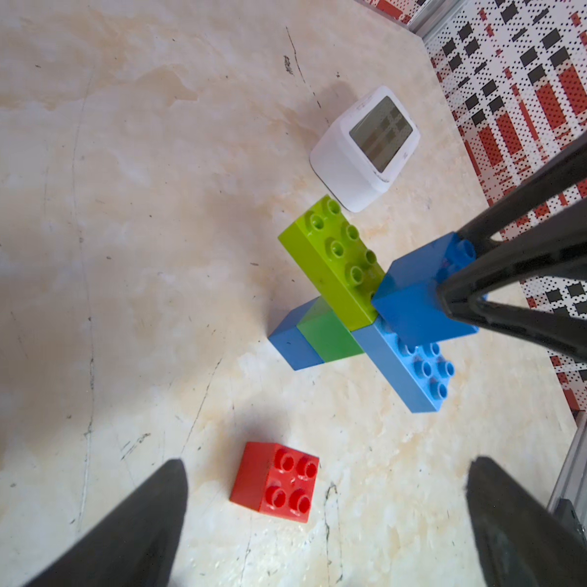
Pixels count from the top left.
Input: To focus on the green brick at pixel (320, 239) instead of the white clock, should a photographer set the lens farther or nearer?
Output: Nearer
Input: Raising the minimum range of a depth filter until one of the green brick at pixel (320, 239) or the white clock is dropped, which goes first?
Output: The green brick
